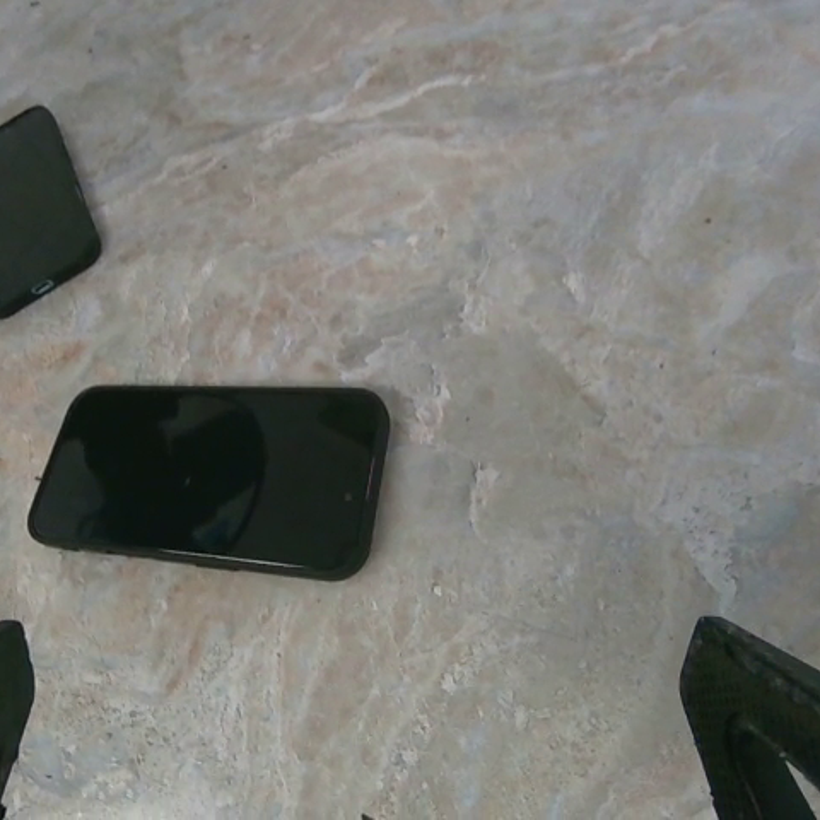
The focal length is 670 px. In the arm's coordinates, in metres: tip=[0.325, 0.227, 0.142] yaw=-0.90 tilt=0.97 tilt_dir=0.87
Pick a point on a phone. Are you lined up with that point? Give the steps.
Phone: pixel (207, 477)
Where the gripper would land, going straight down: (479, 715)
Gap right in the image ≈ -0.097 m
Gap up in the image ≈ 0.087 m
Image right, in the arm's axes = (cos(yaw), sin(yaw)) = (cos(-0.90), sin(-0.90)) = (0.622, -0.783)
Image up, in the arm's axes = (-sin(yaw), cos(yaw)) = (0.783, 0.622)
Move = gap right × image right + gap up × image up = -0.097 × (0.622, -0.783) + 0.087 × (0.783, 0.622) = (0.008, 0.130) m
New position = tip + move = (0.325, 0.227) + (0.008, 0.130) = (0.333, 0.357) m
Distance to move = √(0.008² + 0.130²) = 0.130 m
Lined up (within 0.02 m)? 0.130 ≥ 0.02, so no
